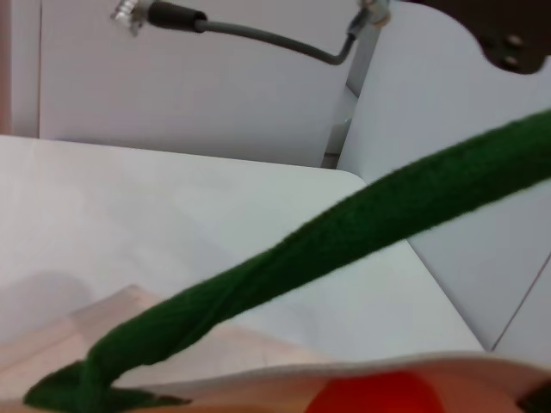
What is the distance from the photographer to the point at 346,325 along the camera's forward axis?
0.41m

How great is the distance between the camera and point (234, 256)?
45.0 cm

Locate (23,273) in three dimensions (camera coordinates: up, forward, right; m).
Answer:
(-0.047, 0.378, -0.185)

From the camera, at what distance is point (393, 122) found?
0.61m

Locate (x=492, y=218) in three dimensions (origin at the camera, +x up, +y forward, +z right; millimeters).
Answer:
(-10, 471, 190)

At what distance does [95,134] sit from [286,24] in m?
0.25

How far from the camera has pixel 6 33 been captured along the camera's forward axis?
52.0 centimetres

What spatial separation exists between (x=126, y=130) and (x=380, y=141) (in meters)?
0.30

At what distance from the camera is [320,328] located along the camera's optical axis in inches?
15.85

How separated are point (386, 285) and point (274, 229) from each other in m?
0.12

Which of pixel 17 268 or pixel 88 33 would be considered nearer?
pixel 17 268

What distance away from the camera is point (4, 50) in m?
0.53

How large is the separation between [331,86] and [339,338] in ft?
1.19

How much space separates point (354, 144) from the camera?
2.276ft

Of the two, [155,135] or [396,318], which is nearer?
[396,318]

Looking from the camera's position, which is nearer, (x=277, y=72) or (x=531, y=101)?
(x=531, y=101)

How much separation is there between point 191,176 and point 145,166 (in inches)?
1.94

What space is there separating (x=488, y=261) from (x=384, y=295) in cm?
10.3

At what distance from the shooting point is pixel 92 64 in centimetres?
55.6

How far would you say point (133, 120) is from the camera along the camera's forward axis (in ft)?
1.97

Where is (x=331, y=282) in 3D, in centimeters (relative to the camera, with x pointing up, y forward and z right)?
(-6.6, 45.5, 4.3)
